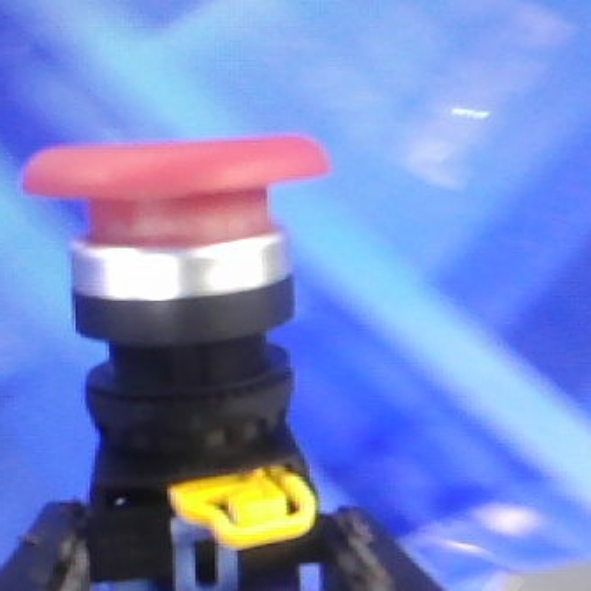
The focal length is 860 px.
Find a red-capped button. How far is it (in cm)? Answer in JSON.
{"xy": [167, 192], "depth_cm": 9.9}
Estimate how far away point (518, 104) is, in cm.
44.2
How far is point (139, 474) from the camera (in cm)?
11.1
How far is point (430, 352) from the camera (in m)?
0.190
